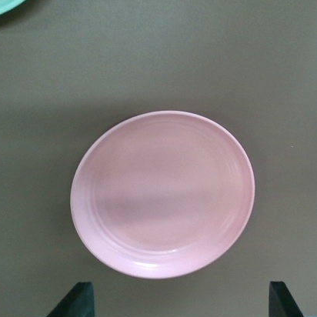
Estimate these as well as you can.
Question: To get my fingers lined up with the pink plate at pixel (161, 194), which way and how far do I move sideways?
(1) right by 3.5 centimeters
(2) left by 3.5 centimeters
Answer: 2

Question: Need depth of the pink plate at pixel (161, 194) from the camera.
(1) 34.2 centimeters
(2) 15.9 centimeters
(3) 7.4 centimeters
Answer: 1

